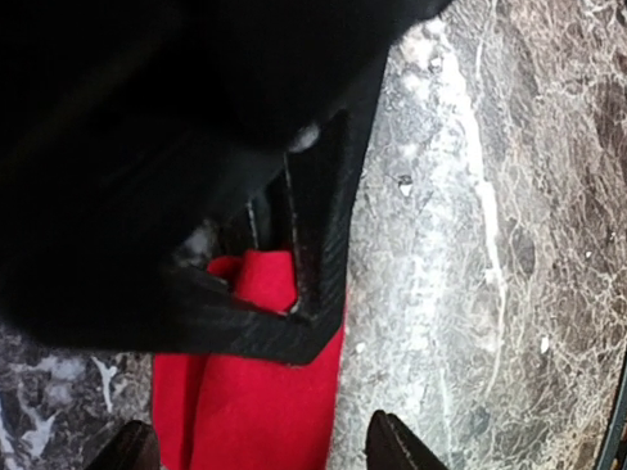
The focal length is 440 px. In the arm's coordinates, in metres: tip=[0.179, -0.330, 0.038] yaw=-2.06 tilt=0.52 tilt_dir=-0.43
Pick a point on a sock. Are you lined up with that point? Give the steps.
Sock: pixel (251, 410)
Spot straight below the gripper: (263, 426)
Offset right in the image: about -0.003 m
Offset up in the image: about 0.005 m
Image right, in the arm's axes = (cos(yaw), sin(yaw)) = (cos(-2.06), sin(-2.06)) = (-0.470, -0.883)
Image up, in the arm's axes = (-sin(yaw), cos(yaw)) = (0.883, -0.470)
Move = offset right * image right + offset up * image up = -0.003 * (-0.470, -0.883) + 0.005 * (0.883, -0.470) = (0.006, 0.000) m
Target = tip + move = (0.179, -0.330) + (0.006, 0.000) = (0.185, -0.330) m
Distance to move = sqrt(0.006^2 + 0.000^2) = 0.006 m
Lined up (within 0.02 m)? 0.006 < 0.02, so yes
